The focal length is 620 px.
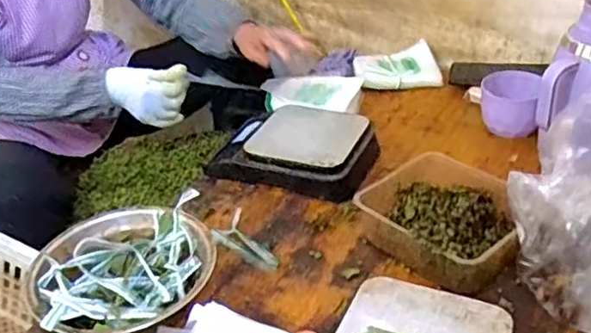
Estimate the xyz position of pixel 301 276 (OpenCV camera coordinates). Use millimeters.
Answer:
(6, 124, 702)

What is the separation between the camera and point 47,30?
41.36 inches

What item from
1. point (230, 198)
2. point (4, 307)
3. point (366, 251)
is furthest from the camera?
point (4, 307)

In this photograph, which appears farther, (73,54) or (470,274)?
(73,54)

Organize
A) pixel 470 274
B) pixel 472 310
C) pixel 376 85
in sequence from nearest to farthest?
pixel 472 310
pixel 470 274
pixel 376 85

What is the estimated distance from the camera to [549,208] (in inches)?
23.89

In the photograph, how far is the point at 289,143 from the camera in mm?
836

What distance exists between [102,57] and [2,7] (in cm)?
26.3

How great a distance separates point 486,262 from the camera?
64.5cm

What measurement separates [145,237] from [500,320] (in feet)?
1.33

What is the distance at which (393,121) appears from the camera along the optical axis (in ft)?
3.18

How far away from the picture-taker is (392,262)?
0.70 metres

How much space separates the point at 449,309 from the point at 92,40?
3.047 ft

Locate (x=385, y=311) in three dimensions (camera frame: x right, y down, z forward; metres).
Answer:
(0.083, 0.135, 0.580)

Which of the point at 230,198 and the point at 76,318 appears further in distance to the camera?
the point at 230,198

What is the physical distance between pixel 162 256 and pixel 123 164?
40.3 cm

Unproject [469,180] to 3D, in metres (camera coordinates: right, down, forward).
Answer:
(0.208, 0.016, 0.742)

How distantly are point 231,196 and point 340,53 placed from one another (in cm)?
43.6

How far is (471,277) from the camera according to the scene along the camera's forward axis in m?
0.65

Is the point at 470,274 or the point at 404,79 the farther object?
the point at 404,79

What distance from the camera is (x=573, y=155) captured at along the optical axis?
60.5 cm

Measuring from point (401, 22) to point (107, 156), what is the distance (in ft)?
1.88

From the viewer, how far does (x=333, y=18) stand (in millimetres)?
1179
